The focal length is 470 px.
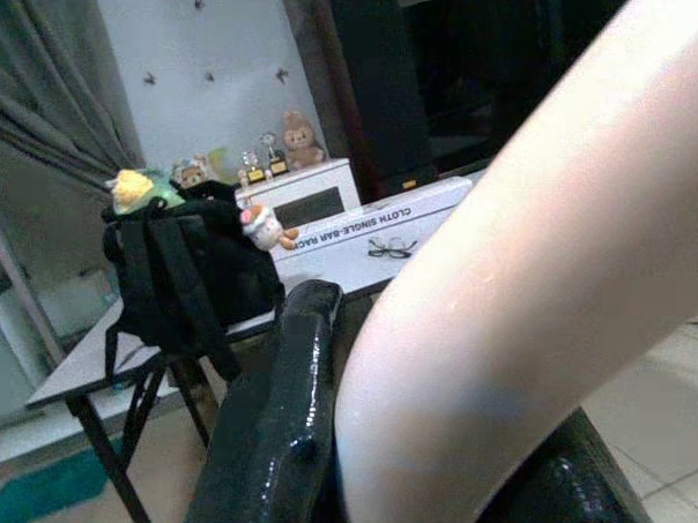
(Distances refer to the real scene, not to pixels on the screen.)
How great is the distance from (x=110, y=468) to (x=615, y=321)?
3.528 ft

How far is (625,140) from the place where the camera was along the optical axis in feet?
0.22

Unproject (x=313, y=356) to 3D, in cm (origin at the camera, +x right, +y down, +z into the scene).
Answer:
(-0.5, 1.3, 6.5)

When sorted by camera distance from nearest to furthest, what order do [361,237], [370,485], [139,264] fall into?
[370,485] < [139,264] < [361,237]

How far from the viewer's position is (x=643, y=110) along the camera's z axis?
6.5cm

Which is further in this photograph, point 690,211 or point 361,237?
point 361,237

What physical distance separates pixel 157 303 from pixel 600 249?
30.47 inches

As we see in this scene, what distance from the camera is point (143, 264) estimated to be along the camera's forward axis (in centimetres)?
74.9

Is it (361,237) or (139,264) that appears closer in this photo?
(139,264)

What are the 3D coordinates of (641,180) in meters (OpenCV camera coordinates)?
(0.040, -0.011, 0.065)

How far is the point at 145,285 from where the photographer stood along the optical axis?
0.75 meters

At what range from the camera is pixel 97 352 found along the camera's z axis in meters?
1.00

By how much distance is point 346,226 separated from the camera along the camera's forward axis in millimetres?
1221

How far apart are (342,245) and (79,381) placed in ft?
2.08

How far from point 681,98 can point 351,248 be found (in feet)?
3.58

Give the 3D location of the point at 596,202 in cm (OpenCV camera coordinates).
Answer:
(3.5, -0.8, 6.7)

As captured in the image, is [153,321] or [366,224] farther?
[366,224]

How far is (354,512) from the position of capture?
0.205 feet

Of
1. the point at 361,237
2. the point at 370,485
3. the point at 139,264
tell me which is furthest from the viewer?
the point at 361,237

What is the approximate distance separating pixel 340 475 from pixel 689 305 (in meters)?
0.06

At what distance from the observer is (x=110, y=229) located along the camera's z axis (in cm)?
77.7

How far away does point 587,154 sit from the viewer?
0.07 meters

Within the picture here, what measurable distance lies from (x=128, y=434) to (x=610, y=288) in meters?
1.13
